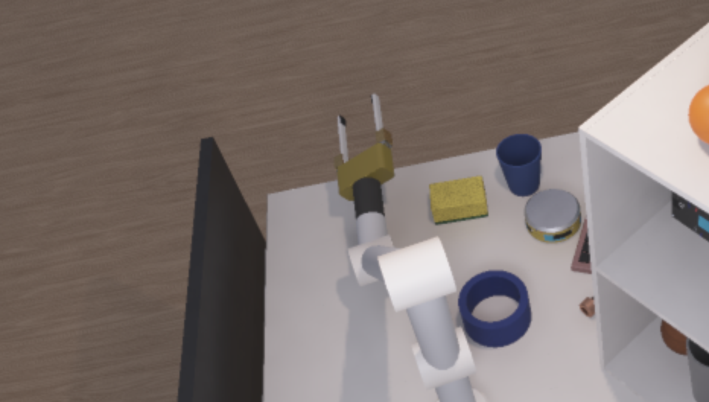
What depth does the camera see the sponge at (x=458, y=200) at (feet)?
4.7 ft.
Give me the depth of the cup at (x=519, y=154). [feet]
4.8 ft.
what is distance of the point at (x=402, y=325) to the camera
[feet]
4.5 ft.
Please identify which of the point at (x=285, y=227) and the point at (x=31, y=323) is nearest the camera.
The point at (x=285, y=227).
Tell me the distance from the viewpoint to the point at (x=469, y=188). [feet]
4.8 ft.
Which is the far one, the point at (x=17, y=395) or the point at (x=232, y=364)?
The point at (x=17, y=395).
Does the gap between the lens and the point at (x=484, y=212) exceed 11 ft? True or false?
False.
